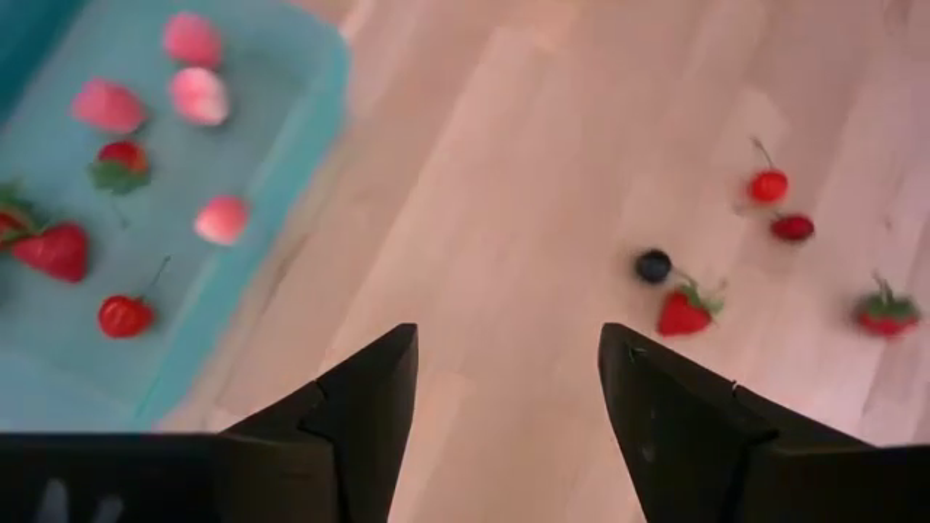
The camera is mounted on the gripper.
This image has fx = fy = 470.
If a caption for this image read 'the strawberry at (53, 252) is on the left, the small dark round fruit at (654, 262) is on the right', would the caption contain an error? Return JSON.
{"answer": "no"}
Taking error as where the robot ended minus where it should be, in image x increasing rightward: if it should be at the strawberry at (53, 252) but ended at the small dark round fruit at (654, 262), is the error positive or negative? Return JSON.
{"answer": "positive"}
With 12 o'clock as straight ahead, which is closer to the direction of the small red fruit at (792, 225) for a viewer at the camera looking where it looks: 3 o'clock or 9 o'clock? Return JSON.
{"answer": "3 o'clock"}
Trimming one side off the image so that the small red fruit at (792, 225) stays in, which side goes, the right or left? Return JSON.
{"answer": "left"}
